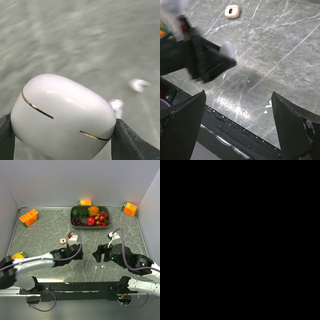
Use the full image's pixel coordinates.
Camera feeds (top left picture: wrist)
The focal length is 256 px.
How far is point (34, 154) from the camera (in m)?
0.282
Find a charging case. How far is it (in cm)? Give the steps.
Position in the image: (63, 117)
Endpoints: (19, 95), (106, 143)
Span in pixels = √((106 − 19)² + (143 − 95)²) = 99 px
Physical span ≈ 5.2 cm
Depth = focal length × physical span / span in pixels = 256 × 5.2 / 99 = 13.4 cm
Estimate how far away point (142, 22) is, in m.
0.422
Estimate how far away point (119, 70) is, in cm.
36.7
